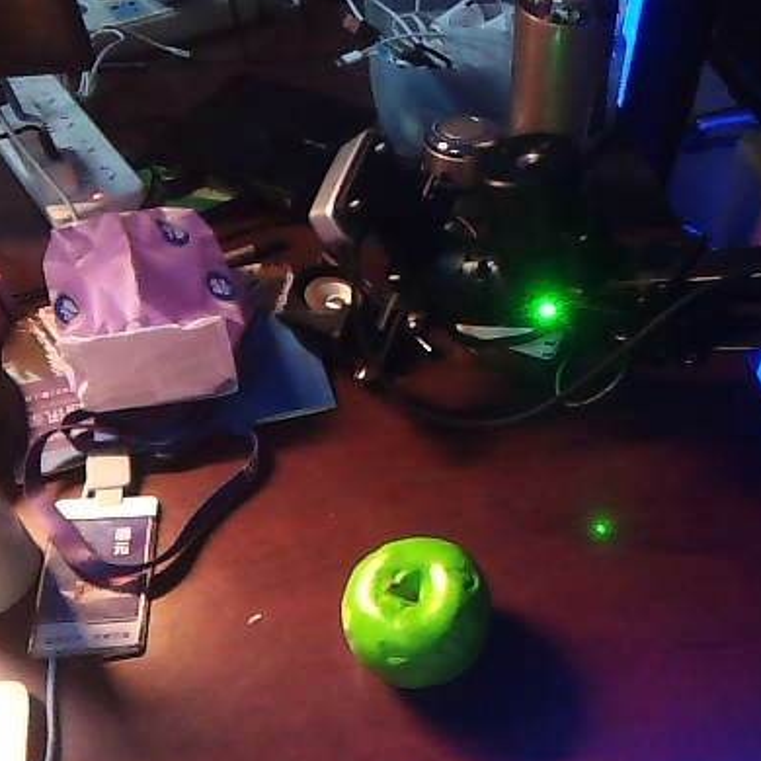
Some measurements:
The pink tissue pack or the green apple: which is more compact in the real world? the green apple
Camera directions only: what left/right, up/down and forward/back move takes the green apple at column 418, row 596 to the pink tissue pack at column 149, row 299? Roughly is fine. left: 176 mm, up: 171 mm, forward: 84 mm
